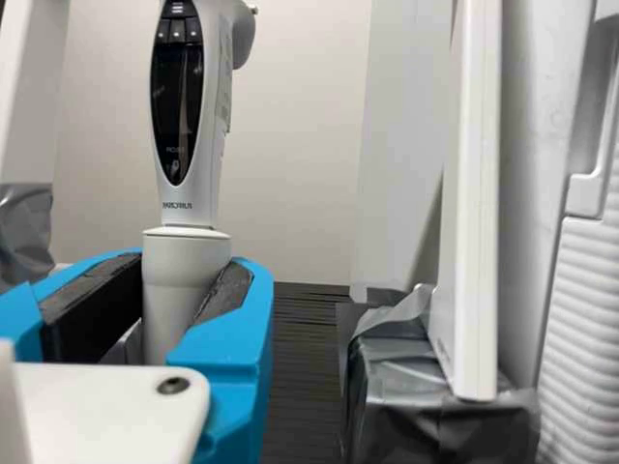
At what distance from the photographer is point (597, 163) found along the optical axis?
20.0 centimetres

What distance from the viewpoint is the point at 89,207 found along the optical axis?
1001 mm

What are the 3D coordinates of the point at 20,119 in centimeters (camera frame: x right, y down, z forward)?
(-17.2, -6.8, 25.4)

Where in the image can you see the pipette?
[190,116]

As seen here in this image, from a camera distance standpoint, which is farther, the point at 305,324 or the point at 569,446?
the point at 305,324

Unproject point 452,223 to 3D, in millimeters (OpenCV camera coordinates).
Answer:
(76, -5, 225)

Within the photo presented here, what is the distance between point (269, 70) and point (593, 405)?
850 mm

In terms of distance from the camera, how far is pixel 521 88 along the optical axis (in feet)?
0.811

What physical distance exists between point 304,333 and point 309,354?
5.8cm

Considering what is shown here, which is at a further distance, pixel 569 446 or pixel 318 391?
pixel 318 391

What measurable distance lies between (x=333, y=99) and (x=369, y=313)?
26.94 inches

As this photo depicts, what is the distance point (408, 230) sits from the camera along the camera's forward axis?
387 millimetres

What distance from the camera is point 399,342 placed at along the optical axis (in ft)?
0.861

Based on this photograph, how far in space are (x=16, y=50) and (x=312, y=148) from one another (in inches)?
27.33

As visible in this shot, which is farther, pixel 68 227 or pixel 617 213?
pixel 68 227

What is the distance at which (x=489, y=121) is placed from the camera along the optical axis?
0.711 ft

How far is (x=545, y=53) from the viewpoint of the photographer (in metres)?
0.230

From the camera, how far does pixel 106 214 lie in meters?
0.995
